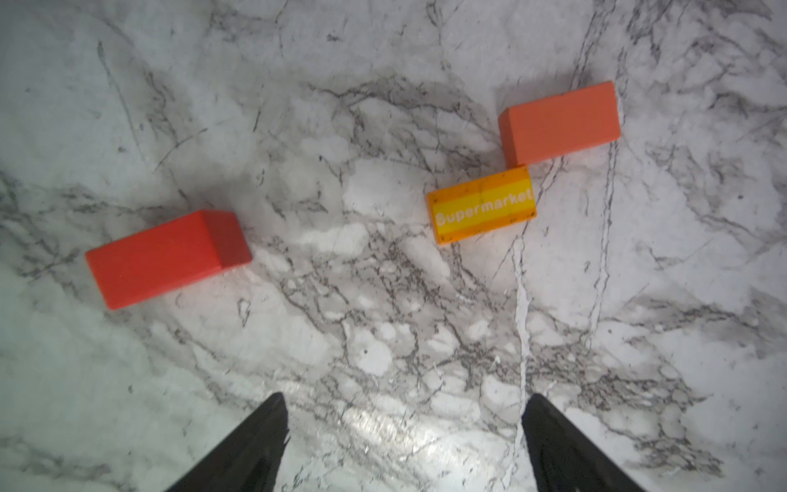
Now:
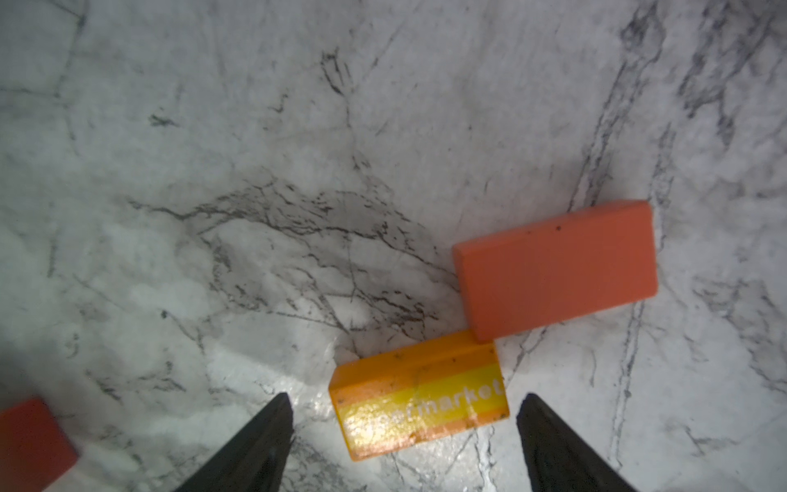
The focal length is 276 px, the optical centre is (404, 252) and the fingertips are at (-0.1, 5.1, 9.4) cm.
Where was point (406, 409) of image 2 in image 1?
[474, 207]
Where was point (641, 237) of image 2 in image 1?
[609, 101]
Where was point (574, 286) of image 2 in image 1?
[572, 131]
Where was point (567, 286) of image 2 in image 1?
[568, 131]
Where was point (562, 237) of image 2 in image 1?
[564, 100]
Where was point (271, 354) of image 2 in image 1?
[384, 187]
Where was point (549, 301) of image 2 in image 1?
[558, 140]
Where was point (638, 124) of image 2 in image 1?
[604, 47]
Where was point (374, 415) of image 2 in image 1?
[455, 211]
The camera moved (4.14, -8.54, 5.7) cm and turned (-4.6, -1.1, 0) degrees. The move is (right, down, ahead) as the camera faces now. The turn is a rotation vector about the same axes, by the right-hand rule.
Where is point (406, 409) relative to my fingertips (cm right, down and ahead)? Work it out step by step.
Same point in image 1: (474, 207)
Lens distortion: small
Corrected for the turn = (474, 207) rotated by (4.6, 1.1, 0) degrees = (481, 184)
Disparity in y = 184 - 409 = -225 px
Pixels from centre = 184 - 252 = -68 px
Depth = (focal length * move down - pixels from centre * move ahead) / disparity = (276 * (-8.54) - (-68) * 5.7) / (-225) = (-2357.04 - (-387.6)) / (-225) = -1969.44 / (-225) = 8.8 cm
Right of the camera: about 0.0 cm
Down from the camera: about 4.7 cm
From the fingertips = (right, down, depth) - fingertips = (0.0, 4.7, 8.8) - (-0.1, 5.1, 9.4) = (0.1, -0.4, -0.6) cm
Would the fingertips close on that exact spot? yes
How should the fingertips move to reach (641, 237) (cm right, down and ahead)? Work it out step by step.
Same point in image 1: (609, 101)
Lens distortion: small, but non-square pixels can throw off triangulation
Depth: about 8.5 cm
Right of the camera = (x - centre x) * depth / focal length = (641 - 404) * 8.5 / 276 = 7.3 cm
Down from the camera = (y - centre y) * depth / focal length = (237 - 252) * 8.5 / 276 = -0.5 cm
From the fingertips = (right, down, depth) - fingertips = (7.3, -0.5, 8.5) - (-0.1, 5.1, 9.4) = (7.4, -5.6, -0.9) cm
Would the fingertips close on that exact spot? no
